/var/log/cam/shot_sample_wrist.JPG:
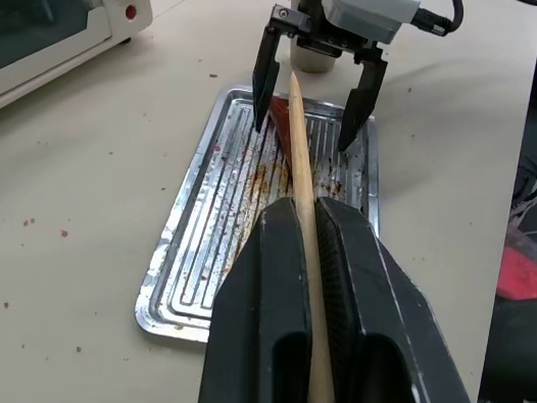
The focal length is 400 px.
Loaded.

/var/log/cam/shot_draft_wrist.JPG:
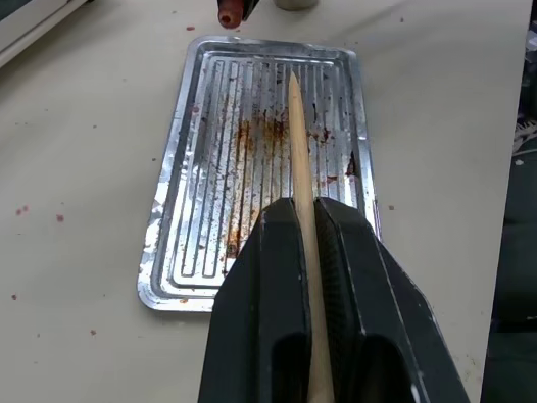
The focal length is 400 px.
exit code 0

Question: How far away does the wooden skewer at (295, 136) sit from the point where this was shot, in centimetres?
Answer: It's about 13.0 cm away.

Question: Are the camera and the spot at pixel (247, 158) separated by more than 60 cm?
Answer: No

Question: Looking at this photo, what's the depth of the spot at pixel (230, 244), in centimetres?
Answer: It's about 25.0 cm away.

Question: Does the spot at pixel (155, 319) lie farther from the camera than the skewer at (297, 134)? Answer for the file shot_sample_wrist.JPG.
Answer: Yes

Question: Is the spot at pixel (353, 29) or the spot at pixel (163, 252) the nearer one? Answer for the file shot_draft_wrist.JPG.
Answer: The spot at pixel (163, 252), I think.

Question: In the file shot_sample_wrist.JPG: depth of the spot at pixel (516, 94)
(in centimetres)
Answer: It's about 39.8 cm away.

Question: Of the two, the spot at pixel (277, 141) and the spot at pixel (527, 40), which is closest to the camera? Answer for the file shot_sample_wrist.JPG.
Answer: The spot at pixel (277, 141), by the look of it.

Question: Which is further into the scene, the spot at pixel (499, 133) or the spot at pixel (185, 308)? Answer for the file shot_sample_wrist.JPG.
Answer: Looks like the spot at pixel (499, 133).

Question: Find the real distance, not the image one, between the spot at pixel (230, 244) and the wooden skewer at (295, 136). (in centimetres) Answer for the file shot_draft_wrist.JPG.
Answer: That's roughly 13.4 cm.

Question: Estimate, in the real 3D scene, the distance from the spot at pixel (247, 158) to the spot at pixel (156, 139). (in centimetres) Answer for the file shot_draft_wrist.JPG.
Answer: About 7.0 cm, straight-line.

